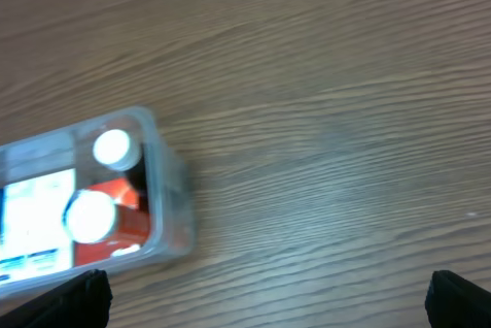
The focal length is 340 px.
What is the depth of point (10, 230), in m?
0.349
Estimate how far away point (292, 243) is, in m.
0.330
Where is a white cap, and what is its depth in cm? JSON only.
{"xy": [116, 151], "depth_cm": 26.7}
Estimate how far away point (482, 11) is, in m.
0.369
